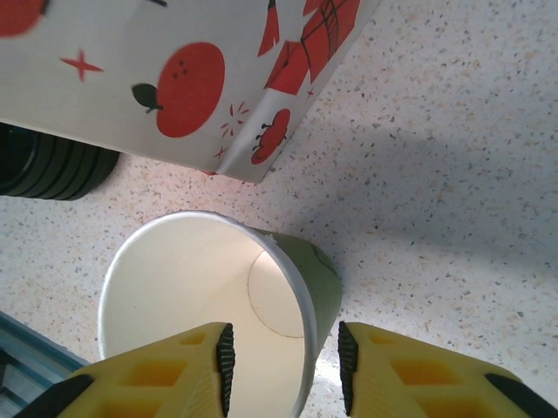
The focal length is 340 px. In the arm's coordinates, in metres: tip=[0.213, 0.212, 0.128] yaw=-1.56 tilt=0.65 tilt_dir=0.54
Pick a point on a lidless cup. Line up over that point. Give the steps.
Lidless cup: pixel (197, 274)
Spot straight below the gripper: (299, 328)
Offset right in the picture ≈ -0.071 m
Offset up in the picture ≈ 0.011 m
Picture right, in the arm's axes = (cos(yaw), sin(yaw)) = (cos(-1.56), sin(-1.56)) = (0.011, -1.000)
Picture up, in the arm's axes = (-sin(yaw), cos(yaw)) = (1.000, 0.011)
Move = offset right · picture right + offset up · picture up = -0.071 · (0.011, -1.000) + 0.011 · (1.000, 0.011) = (0.010, 0.071) m
New position = tip + move = (0.213, 0.212) + (0.010, 0.071) = (0.223, 0.283) m
Distance to move = √(0.010² + 0.071²) = 0.072 m
Lined up before moving (within 0.02 m)? 0.072 ≥ 0.02, so no
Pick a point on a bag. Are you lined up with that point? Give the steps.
Bag: pixel (174, 78)
Spot straight below the gripper: (299, 328)
Offset right in the picture ≈ -0.040 m
Offset up in the picture ≈ 0.083 m
Picture right, in the arm's axes = (cos(yaw), sin(yaw)) = (cos(-1.56), sin(-1.56)) = (0.011, -1.000)
Picture up, in the arm's axes = (-sin(yaw), cos(yaw)) = (1.000, 0.011)
Move = offset right · picture right + offset up · picture up = -0.040 · (0.011, -1.000) + 0.083 · (1.000, 0.011) = (0.083, 0.041) m
New position = tip + move = (0.213, 0.212) + (0.083, 0.041) = (0.296, 0.253) m
Distance to move = √(0.083² + 0.041²) = 0.093 m
Lined up (within 0.02 m)? 0.093 ≥ 0.02, so no
